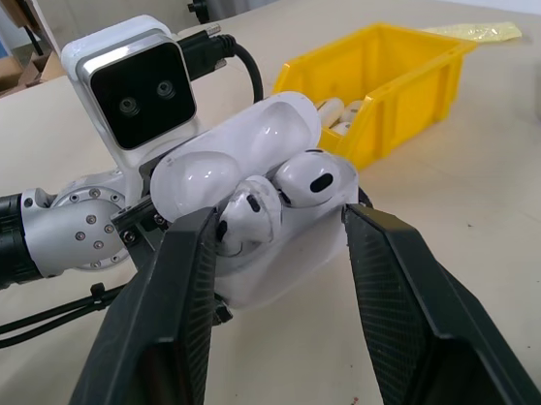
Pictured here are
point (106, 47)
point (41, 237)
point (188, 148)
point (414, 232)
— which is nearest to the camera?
point (414, 232)

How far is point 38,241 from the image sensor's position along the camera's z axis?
21.3 centimetres

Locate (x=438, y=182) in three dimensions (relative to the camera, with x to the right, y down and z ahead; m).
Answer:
(0.152, -0.018, 0.349)

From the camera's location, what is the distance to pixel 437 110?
393 mm

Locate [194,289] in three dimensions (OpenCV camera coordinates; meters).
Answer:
(-0.013, 0.015, 0.065)

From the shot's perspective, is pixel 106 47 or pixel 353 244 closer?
pixel 353 244

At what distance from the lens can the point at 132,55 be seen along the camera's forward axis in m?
0.156

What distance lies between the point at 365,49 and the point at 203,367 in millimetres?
441

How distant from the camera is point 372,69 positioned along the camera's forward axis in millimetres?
455

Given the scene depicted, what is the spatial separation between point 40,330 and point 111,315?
0.245m

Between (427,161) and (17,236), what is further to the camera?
(427,161)

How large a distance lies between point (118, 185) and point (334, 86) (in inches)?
11.34

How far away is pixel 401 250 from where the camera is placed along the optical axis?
2.78 inches

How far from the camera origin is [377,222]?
0.081 meters

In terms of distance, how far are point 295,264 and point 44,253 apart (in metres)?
0.171

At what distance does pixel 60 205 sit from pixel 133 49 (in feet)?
0.369

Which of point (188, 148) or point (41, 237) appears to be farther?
point (41, 237)

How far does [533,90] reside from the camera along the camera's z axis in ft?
1.425

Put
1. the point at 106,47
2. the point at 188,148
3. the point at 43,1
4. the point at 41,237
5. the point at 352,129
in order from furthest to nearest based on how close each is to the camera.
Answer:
the point at 43,1 > the point at 352,129 > the point at 41,237 > the point at 106,47 > the point at 188,148

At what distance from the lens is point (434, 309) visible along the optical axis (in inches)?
2.39

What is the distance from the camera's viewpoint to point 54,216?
21.6 cm

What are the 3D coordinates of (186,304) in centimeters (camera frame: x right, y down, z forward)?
(-1.3, 1.6, 6.2)

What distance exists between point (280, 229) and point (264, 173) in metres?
0.019
